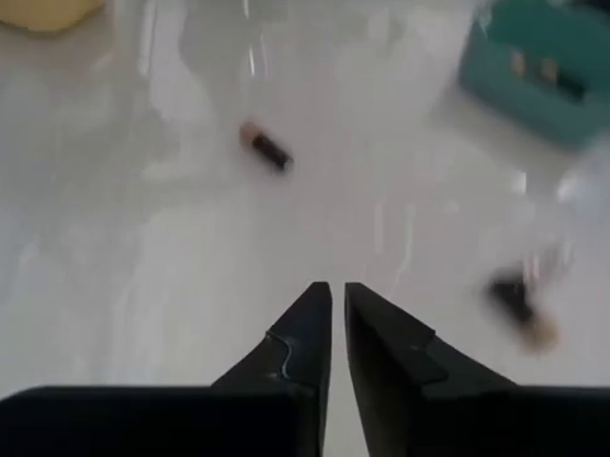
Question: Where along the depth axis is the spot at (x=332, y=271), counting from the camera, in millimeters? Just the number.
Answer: 266

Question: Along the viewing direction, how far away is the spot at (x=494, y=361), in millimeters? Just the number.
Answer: 245

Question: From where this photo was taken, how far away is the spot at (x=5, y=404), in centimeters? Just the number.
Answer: 3.5

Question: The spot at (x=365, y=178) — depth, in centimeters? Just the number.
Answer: 31.4

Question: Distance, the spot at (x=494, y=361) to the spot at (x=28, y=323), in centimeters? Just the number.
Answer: 26.8

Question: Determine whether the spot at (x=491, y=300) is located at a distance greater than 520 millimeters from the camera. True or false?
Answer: False.

